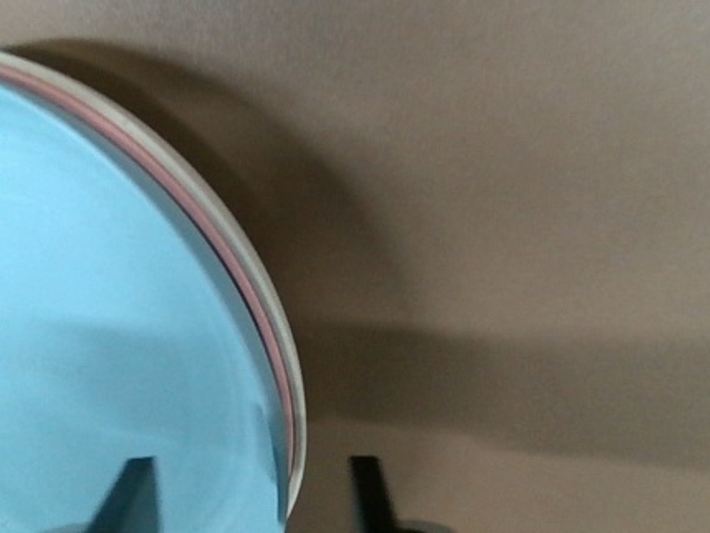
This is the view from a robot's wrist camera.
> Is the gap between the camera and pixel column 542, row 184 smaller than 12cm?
no
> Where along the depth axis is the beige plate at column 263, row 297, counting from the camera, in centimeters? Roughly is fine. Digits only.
15
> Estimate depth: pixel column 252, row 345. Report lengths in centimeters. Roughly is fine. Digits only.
14
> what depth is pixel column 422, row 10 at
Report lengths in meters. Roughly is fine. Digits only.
0.15
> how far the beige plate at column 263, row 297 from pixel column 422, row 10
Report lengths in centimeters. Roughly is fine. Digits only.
8
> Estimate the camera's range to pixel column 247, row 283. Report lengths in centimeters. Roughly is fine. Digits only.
15
